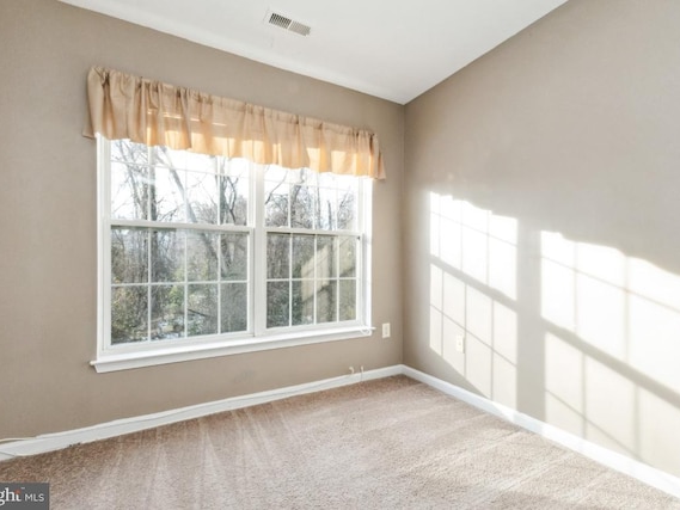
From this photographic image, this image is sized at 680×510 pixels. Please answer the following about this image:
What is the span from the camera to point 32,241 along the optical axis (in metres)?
2.05

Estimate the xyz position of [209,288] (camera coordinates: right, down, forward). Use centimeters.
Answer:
(-95, 24, 259)

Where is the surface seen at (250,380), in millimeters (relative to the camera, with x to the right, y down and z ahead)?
(-672, 946, 2665)

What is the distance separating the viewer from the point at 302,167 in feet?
9.34

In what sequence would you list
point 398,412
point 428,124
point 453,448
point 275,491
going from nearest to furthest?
point 275,491
point 453,448
point 398,412
point 428,124

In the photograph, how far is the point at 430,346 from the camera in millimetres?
3073

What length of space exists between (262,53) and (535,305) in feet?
8.63

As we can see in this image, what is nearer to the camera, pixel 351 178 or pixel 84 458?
pixel 84 458

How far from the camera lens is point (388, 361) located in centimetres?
333

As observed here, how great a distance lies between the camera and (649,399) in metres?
1.74

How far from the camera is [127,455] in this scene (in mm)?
2020

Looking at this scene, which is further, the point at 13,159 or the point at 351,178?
the point at 351,178

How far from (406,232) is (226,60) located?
6.69ft

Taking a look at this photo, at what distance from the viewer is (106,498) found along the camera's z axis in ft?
5.47

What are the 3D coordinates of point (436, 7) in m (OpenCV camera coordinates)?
(0.61, -1.54, 2.18)

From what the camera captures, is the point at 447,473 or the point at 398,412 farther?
the point at 398,412

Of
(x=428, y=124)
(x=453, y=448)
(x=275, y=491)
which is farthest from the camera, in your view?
(x=428, y=124)

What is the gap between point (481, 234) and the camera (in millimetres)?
2613

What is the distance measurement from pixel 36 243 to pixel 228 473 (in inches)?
66.3

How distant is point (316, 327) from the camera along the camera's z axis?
301 cm

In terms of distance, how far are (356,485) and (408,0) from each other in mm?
2748

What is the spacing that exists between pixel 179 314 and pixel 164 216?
0.69m

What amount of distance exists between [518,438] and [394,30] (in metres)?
2.80
